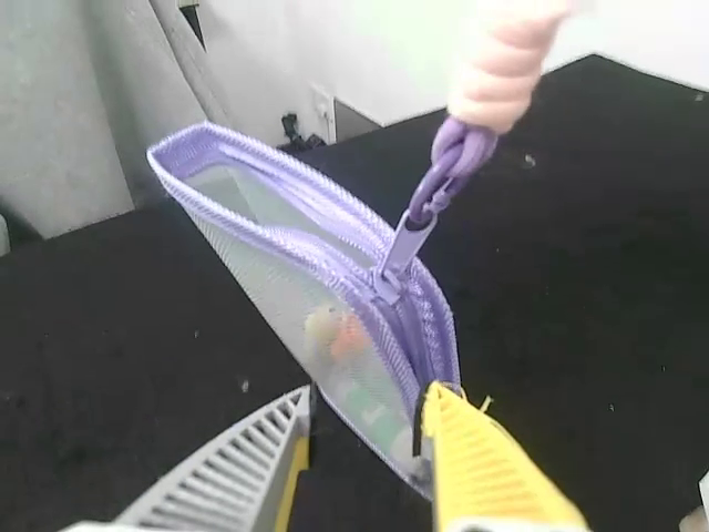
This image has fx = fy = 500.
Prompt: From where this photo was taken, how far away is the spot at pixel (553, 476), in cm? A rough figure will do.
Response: Around 28 cm.

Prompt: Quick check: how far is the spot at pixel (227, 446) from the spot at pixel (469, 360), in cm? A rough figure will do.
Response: Around 27 cm.

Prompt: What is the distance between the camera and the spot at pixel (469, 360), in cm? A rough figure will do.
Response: Somewhere near 35 cm.

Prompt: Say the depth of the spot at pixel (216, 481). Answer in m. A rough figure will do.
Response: Approximately 0.09 m.

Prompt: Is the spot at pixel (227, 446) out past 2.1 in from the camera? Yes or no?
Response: Yes.

